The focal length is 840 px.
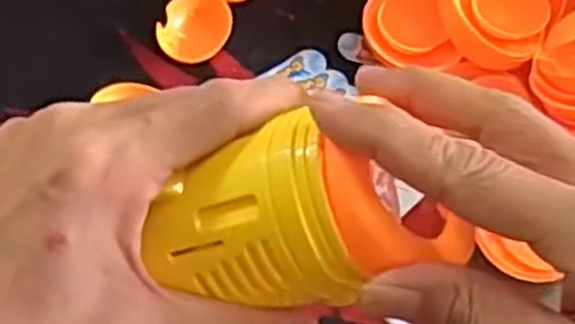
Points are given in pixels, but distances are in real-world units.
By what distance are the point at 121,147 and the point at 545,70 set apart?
0.24m

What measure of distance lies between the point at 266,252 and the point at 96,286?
1.97 inches

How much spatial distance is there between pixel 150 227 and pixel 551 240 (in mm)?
115

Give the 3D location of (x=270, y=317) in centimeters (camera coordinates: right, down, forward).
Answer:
(-0.5, 4.7, 25.5)

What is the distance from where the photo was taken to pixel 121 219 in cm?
23.9

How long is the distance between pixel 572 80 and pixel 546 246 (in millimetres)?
204

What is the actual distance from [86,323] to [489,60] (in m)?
0.26

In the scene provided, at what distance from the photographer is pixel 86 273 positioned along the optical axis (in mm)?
238

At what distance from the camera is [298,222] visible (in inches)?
9.23

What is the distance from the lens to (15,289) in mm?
233

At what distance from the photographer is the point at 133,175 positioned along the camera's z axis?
0.778ft

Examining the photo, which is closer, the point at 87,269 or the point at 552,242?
the point at 552,242

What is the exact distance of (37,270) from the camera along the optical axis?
0.23 metres

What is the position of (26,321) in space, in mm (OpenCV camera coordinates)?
(-74, 45, 236)

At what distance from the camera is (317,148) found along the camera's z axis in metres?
0.24

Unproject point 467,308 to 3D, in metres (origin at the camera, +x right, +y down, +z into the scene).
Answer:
(0.048, 0.039, 0.224)

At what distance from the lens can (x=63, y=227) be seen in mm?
233

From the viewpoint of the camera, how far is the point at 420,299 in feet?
0.74

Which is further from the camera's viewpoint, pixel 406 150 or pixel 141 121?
pixel 141 121

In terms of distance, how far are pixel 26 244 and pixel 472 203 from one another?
0.400ft

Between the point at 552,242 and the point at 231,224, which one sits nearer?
the point at 552,242
